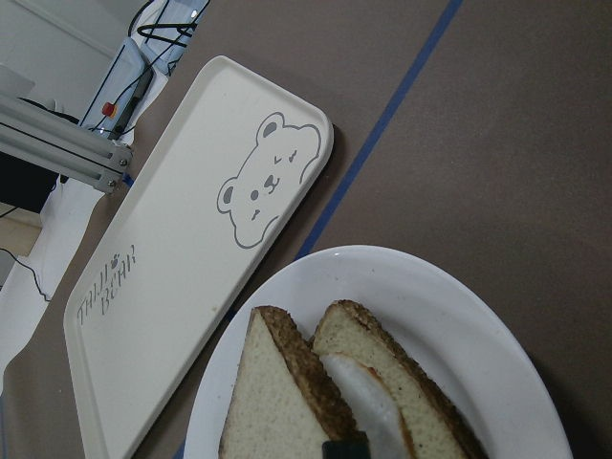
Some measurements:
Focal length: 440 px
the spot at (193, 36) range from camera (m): 0.587
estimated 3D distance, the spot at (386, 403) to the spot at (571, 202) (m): 0.129
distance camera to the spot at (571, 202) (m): 0.208
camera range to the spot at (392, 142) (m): 0.295
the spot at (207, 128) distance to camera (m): 0.476
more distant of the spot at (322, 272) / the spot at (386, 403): spot at (322, 272)
